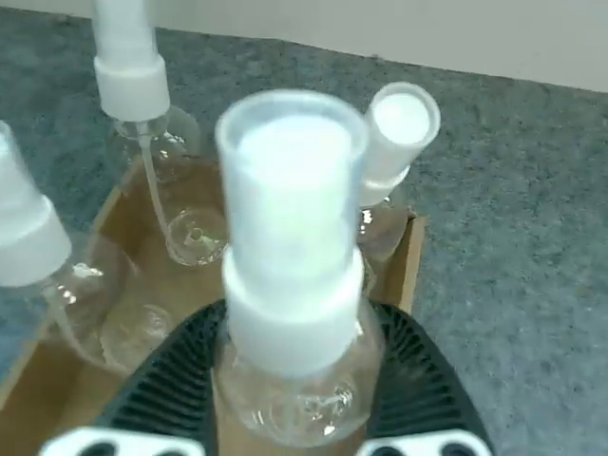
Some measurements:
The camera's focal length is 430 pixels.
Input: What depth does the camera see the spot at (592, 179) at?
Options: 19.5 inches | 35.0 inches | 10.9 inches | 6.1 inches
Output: 10.9 inches
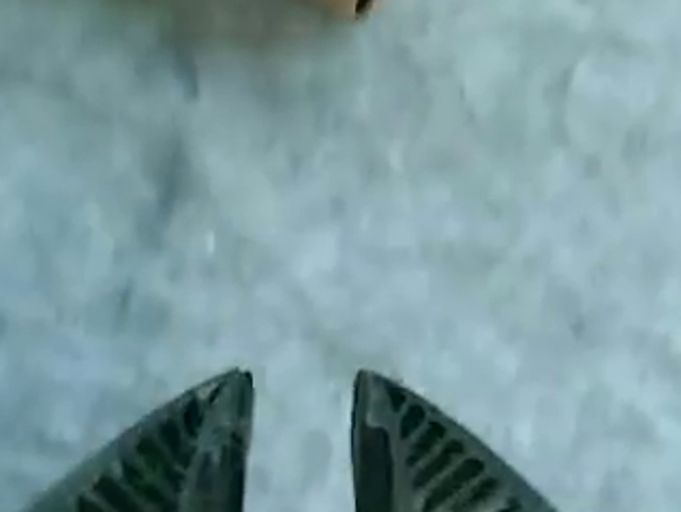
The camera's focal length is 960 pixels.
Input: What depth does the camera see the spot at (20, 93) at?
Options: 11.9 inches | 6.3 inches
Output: 6.3 inches
